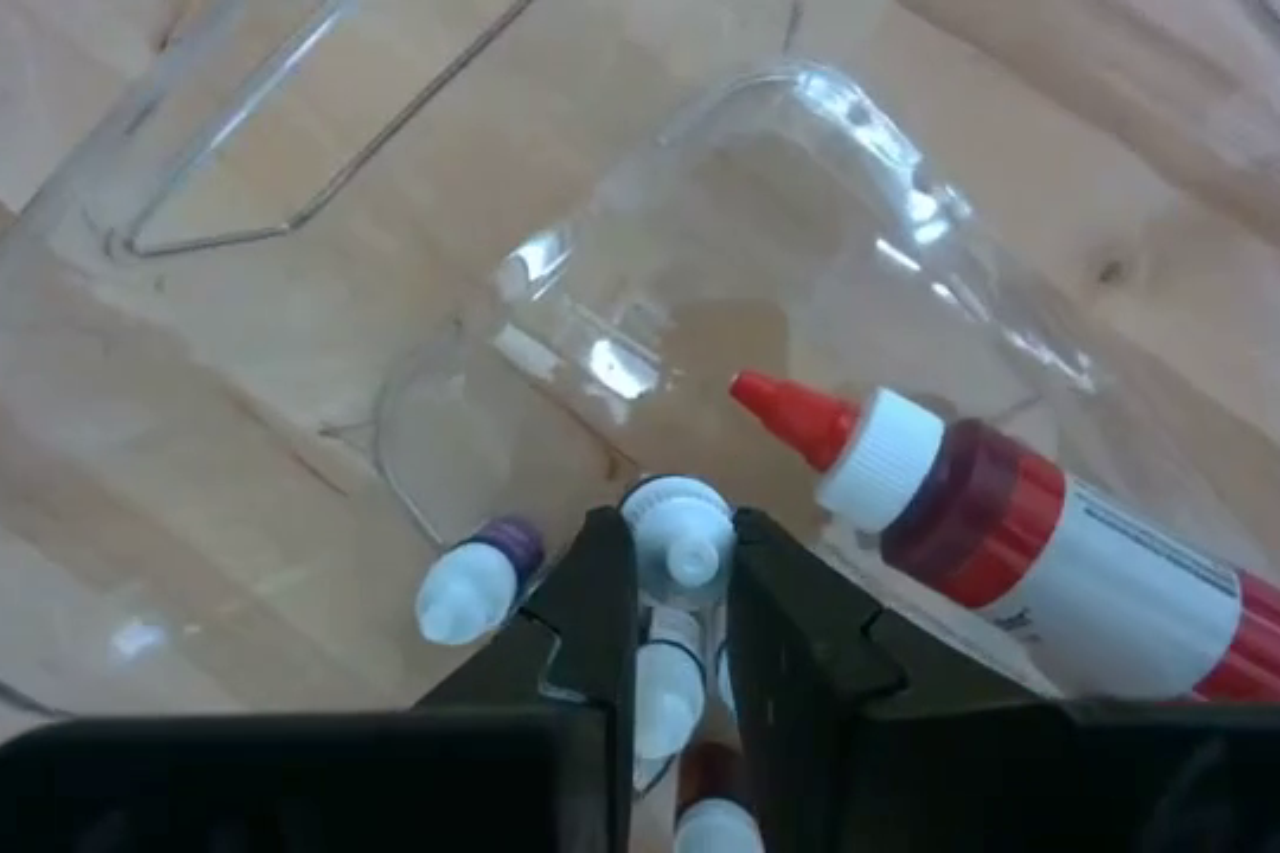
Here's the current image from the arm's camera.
In the picture, would the white cap at x=873, y=482 be moved right or left to get to the white-capped bottle at x=679, y=512?
a) left
b) right
Answer: a)
Given that the white-capped bottle at x=679, y=512 won't move, must the red-capped bottle at x=1148, y=624 go left or right to reach it?
a) left
b) right
Answer: a)
In this photo, would you say the red-capped bottle at x=1148, y=624 is down or up from the white cap at x=873, y=482?
a) up
b) down
Answer: b)
Does moving the white-capped bottle at x=679, y=512 to where the white cap at x=873, y=482 is mean moving it farther from the camera or closer to the camera?
a) farther
b) closer
Answer: a)
